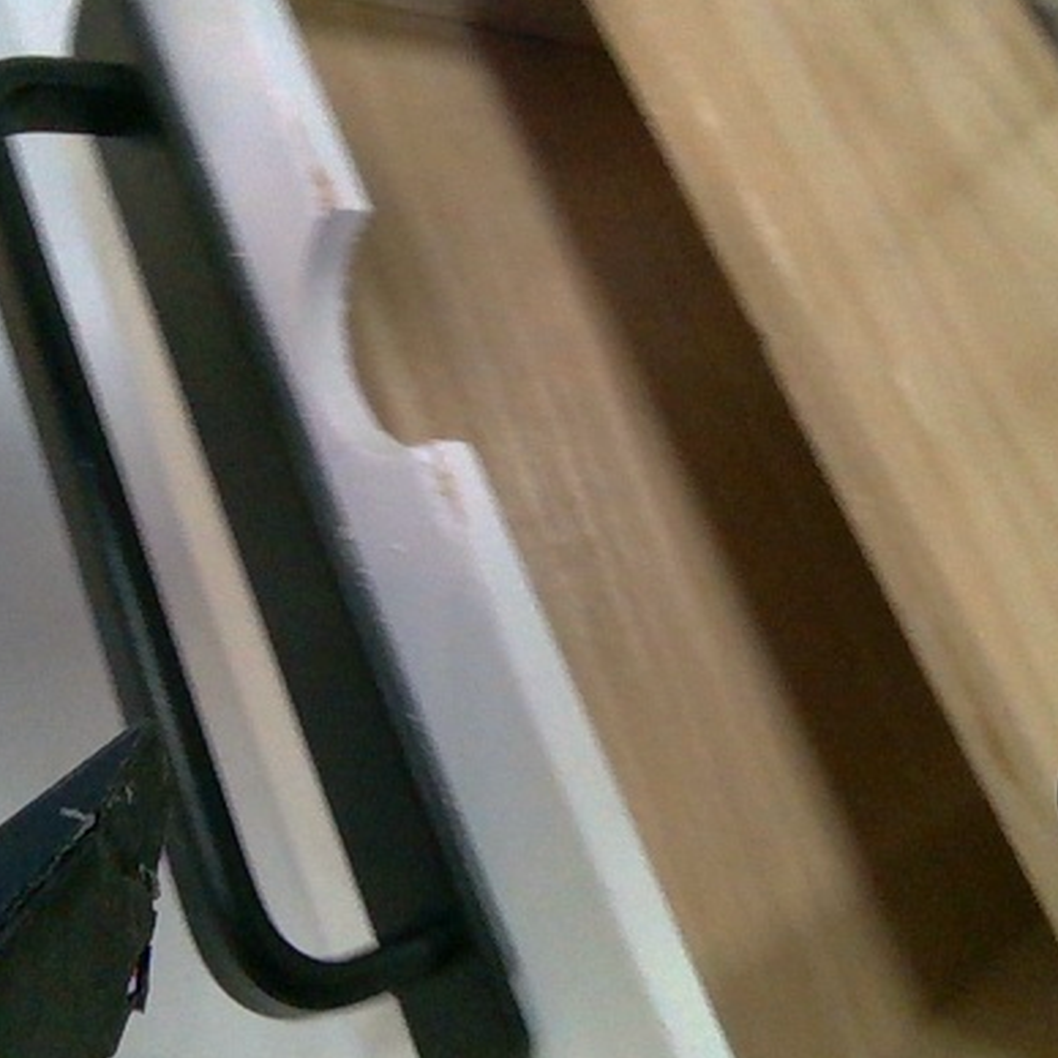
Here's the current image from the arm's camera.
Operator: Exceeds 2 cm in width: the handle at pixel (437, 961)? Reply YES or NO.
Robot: YES
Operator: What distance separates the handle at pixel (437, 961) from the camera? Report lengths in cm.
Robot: About 15.2 cm from the camera.
